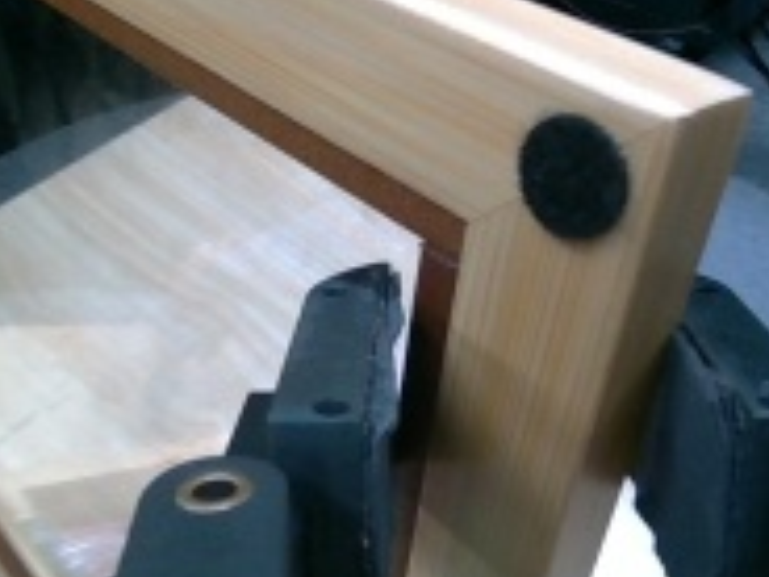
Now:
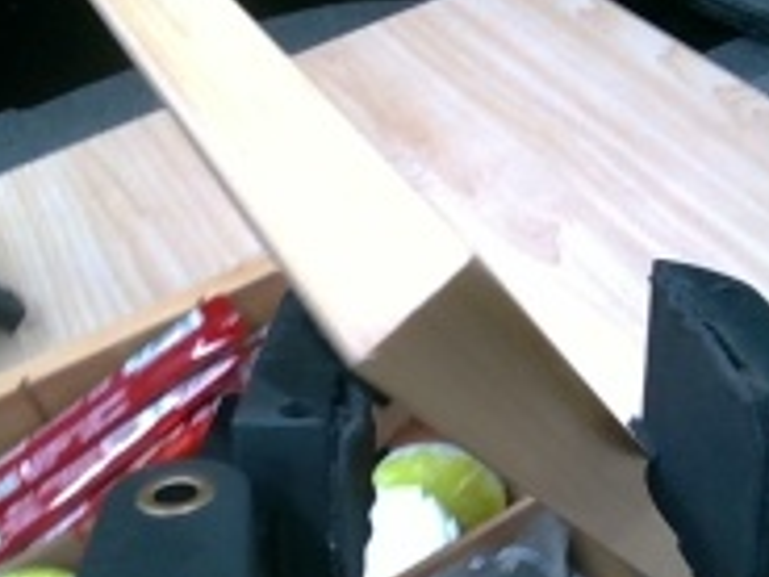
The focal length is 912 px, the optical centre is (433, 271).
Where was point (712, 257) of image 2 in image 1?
hidden
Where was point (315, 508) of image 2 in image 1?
on the gripper
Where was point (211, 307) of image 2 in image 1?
out of view
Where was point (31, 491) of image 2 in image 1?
out of view
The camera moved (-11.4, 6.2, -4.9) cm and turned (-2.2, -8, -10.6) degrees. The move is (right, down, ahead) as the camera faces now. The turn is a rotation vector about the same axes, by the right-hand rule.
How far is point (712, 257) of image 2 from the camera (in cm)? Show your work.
Same point in image 1: hidden, so can't triangulate
Depth by eye ≈ 45.1 cm
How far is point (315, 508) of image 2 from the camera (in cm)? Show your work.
Same point in image 1: it moves with the camera, so can't triangulate
Depth by eye ≈ 7.3 cm
